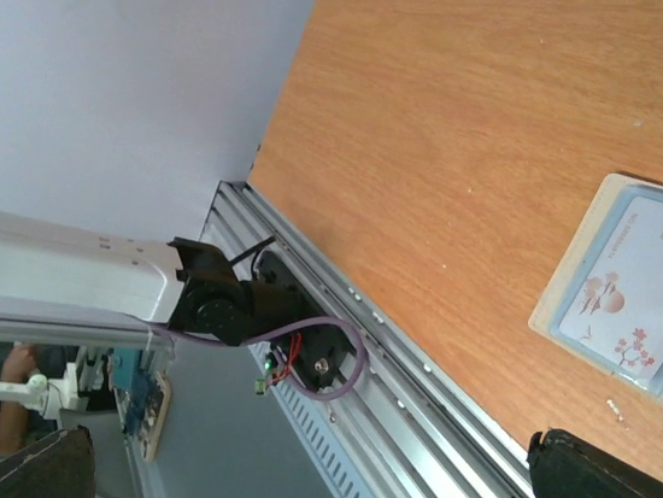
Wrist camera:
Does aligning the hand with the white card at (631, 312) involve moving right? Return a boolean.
true

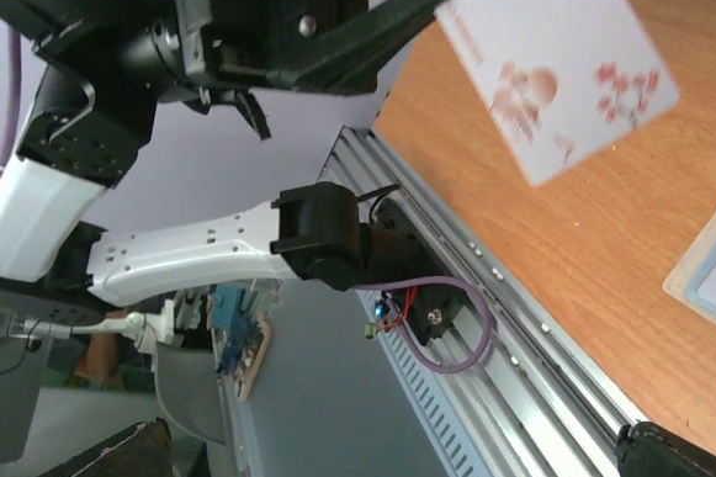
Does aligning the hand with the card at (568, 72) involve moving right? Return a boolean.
true

